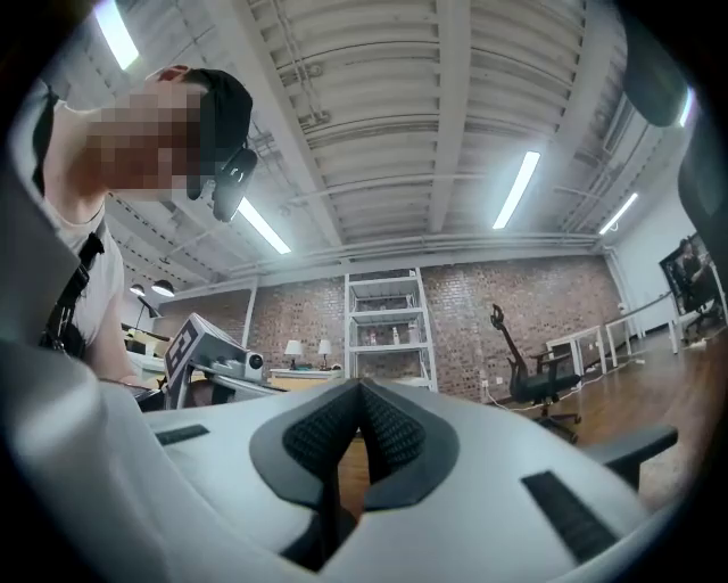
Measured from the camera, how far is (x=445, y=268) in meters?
2.783

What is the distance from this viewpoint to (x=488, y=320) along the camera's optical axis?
220.0 centimetres

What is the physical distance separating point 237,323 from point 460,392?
3428mm

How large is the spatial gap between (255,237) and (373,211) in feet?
6.327

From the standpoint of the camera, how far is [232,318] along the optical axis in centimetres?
245.0

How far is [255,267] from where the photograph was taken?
2.669 meters

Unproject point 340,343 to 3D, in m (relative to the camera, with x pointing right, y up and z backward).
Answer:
(-0.312, -0.771, -2.418)

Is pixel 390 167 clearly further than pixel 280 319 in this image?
No

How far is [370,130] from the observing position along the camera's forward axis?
1.404m

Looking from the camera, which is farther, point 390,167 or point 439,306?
point 439,306

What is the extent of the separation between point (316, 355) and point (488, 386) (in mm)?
2434

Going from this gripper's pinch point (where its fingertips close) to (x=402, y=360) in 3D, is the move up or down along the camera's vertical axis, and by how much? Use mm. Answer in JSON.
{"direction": "down", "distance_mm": 926}

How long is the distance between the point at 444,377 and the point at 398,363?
25.24 inches

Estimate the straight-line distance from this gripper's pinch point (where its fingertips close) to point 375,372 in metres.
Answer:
2.410

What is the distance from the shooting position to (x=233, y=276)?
2.694 m

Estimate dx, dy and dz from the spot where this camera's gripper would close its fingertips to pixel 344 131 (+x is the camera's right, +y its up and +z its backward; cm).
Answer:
(-18.2, 171.4, -130.3)

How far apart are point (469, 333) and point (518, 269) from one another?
1.637 metres

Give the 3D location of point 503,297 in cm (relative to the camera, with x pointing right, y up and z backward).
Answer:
(226.7, -12.0, -229.9)

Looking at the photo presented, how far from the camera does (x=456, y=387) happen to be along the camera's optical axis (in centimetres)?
189.8

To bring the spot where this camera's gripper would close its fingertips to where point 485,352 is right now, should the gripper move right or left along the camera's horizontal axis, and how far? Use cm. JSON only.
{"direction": "right", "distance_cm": 171.8}

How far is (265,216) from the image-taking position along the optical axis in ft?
6.584

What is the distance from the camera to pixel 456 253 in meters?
2.836

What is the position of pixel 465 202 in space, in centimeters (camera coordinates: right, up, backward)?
(155.6, 132.5, -218.1)

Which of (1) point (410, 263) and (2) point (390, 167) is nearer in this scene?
(2) point (390, 167)

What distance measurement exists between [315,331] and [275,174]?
2.218 metres
